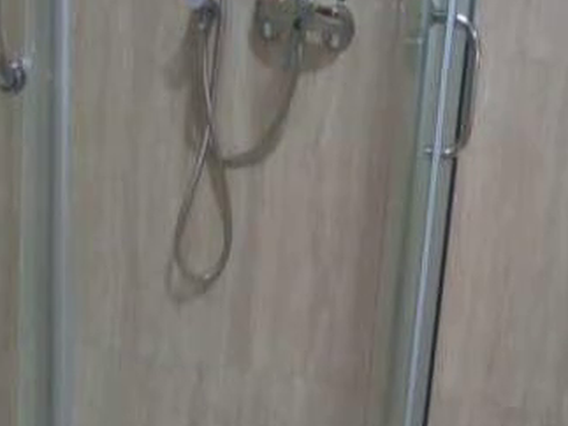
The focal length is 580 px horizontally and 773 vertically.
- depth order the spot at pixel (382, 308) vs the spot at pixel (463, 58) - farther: spot at pixel (382, 308)
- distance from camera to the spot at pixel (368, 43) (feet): 4.0
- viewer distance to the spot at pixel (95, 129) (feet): 4.2
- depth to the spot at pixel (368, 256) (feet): 4.0
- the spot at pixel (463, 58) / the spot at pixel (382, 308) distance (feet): 1.7
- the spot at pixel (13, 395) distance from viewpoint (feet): 4.2
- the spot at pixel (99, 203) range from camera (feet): 4.2
